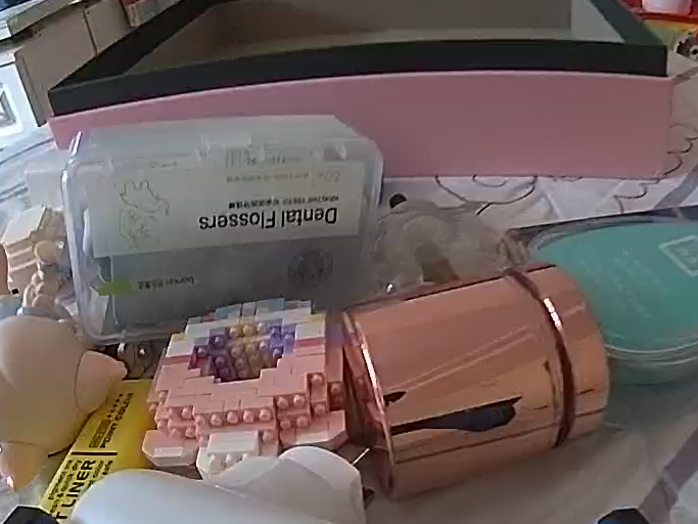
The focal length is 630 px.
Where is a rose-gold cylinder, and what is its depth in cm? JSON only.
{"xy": [467, 377], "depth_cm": 12.6}
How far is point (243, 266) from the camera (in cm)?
17.5
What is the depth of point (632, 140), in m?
0.228
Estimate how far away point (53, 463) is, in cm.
16.4
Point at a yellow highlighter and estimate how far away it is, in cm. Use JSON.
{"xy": [109, 441], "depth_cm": 15.6}
